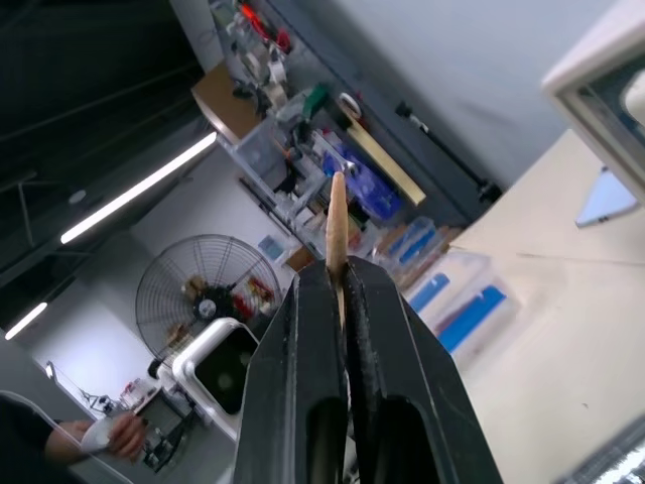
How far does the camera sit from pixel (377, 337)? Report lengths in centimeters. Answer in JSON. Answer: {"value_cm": 6.6}
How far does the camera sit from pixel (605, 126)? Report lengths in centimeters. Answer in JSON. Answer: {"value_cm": 28.5}
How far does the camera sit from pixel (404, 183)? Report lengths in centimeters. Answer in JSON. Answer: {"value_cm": 112.9}
